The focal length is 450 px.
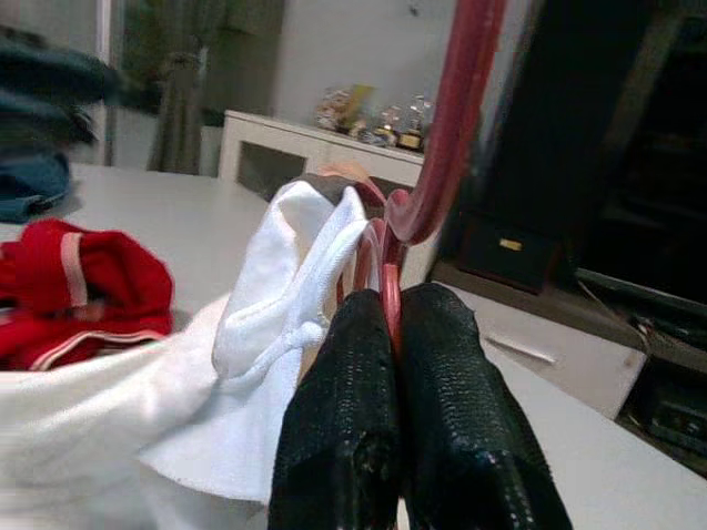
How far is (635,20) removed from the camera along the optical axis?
0.870 meters

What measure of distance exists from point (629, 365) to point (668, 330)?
0.128 m

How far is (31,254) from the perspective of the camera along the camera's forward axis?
1.144ft

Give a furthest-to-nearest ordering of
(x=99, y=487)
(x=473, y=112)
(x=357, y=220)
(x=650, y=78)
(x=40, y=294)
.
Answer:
(x=650, y=78), (x=40, y=294), (x=99, y=487), (x=357, y=220), (x=473, y=112)

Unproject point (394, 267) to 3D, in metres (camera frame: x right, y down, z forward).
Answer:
(0.008, 0.001, 0.090)

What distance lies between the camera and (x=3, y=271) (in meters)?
0.360

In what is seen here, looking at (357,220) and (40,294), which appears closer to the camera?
(357,220)

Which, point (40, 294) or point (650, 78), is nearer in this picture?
point (40, 294)

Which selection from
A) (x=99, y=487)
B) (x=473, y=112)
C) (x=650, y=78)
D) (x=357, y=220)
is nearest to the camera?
(x=473, y=112)

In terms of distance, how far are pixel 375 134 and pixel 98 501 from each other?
1.081 m

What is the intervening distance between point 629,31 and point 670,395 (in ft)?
2.531

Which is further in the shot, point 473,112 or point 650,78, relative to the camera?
point 650,78

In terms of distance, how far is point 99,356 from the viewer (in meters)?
0.384

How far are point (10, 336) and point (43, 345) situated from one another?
2.3cm

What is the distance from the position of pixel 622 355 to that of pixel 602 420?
566 mm

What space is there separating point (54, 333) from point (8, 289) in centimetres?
5.3

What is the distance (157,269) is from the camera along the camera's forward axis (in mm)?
448

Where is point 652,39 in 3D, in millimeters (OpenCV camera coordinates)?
(628, -476, 931)

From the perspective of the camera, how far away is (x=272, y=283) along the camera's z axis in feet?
0.596

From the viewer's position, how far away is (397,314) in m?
0.082

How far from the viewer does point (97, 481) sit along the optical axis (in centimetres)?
23.9

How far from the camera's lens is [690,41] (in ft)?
3.042

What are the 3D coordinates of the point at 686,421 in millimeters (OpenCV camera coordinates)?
(713, 336, 957)
